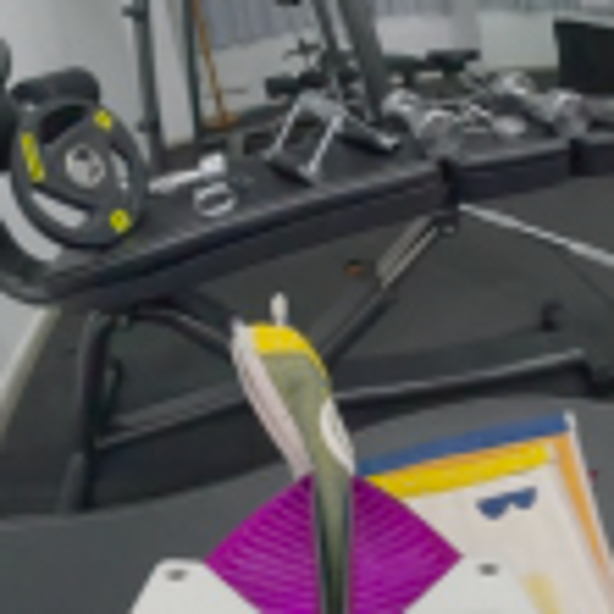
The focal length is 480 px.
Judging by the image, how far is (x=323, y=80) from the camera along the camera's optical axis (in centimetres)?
212.7

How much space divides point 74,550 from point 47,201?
1.910m

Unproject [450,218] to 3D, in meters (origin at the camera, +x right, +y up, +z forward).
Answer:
(0.246, 0.152, 0.799)

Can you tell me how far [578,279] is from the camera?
133.3 centimetres

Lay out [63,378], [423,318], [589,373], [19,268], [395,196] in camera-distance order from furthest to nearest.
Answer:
[63,378]
[423,318]
[589,373]
[19,268]
[395,196]

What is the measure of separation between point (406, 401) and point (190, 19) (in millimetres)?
3231

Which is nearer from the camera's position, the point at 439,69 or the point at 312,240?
the point at 312,240

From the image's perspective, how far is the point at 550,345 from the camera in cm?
105.7

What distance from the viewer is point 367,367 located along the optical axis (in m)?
1.067

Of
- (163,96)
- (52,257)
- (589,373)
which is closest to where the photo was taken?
(589,373)

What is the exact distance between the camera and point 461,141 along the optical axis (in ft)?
2.326

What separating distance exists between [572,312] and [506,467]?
3.516 feet

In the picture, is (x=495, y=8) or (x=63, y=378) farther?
(x=495, y=8)

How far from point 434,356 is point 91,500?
2.886ft

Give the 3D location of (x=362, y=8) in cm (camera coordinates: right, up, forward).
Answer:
(21.7, 124.9, 174.2)

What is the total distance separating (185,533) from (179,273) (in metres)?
0.408

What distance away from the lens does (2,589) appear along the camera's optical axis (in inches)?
12.33

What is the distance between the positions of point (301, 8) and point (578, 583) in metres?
4.585

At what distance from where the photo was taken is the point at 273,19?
3.856m

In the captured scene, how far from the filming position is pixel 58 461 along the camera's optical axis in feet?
3.743

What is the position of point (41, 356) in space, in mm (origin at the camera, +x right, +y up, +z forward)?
(-985, -187, 1595)

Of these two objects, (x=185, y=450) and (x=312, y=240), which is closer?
(x=312, y=240)

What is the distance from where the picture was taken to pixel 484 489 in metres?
0.319
